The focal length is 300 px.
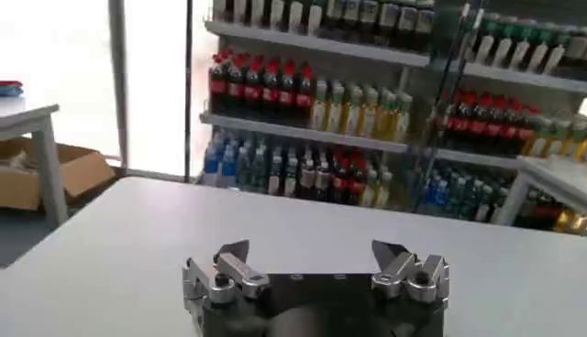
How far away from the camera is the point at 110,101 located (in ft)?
6.217

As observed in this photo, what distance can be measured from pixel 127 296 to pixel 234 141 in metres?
1.162

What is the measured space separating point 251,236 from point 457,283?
0.295 m

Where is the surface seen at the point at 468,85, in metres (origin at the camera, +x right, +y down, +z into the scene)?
(0.887, -0.443, 1.534)

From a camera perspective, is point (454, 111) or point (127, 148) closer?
point (454, 111)

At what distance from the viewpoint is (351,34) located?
3.990 ft

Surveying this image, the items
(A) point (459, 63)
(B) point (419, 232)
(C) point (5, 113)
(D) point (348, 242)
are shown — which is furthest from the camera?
(A) point (459, 63)

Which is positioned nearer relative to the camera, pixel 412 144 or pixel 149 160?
pixel 412 144

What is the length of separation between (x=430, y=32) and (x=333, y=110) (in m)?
0.488

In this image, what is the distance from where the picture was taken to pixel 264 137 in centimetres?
150.8

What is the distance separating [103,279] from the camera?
1.085 ft

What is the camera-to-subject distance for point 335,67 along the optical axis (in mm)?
1534

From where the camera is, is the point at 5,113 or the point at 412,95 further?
the point at 412,95

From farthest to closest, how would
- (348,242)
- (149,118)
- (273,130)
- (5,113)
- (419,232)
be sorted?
1. (149,118)
2. (273,130)
3. (5,113)
4. (419,232)
5. (348,242)

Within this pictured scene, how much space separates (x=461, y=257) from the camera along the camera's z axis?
1.557 ft

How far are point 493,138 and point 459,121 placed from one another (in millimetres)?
185

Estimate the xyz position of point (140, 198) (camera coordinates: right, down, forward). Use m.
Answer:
(-0.250, 0.042, 0.490)

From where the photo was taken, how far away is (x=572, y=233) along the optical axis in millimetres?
1472

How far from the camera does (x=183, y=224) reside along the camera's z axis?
44.4 centimetres

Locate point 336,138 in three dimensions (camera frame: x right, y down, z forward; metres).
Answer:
(0.176, -0.142, 1.280)

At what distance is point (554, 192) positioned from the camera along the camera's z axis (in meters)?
1.026

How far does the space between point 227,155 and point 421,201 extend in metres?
0.911

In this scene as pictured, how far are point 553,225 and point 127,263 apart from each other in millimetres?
1847
